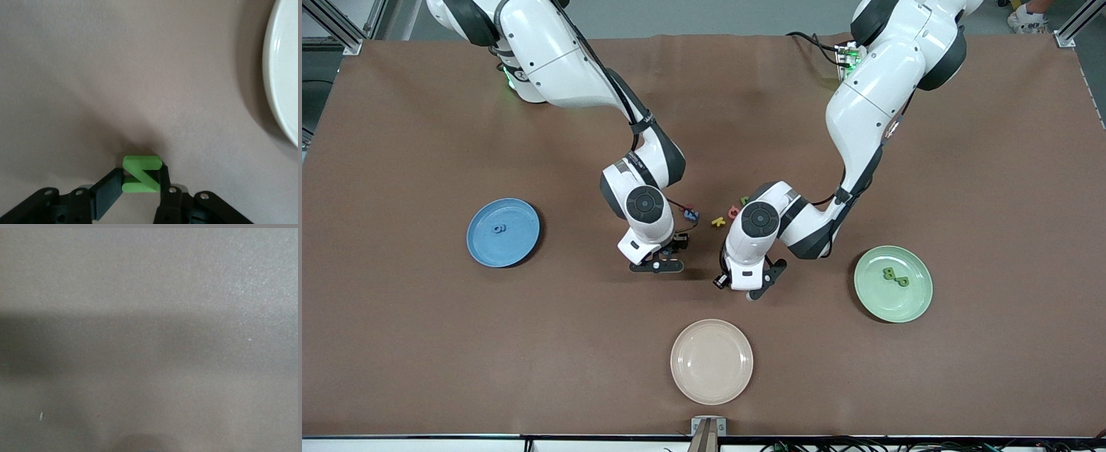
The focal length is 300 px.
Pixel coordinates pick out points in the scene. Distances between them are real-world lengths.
<question>how far is it the point at (116,428) to the point at (25,250)</question>
<answer>I'd say 93 millimetres.</answer>
<question>how far is it the point at (218,424) to the point at (270,322)</question>
<answer>I'd say 56 millimetres.</answer>
<question>how far is it the point at (32,400) to the point at (236,345)</question>
<answer>I'd say 103 millimetres.</answer>
<question>depth from camera for the point at (32,400)</question>
<answer>Estimated at 152 millimetres.</answer>
<question>distance from camera to the point at (236,345)?</question>
<answer>Maybe 139 millimetres.</answer>
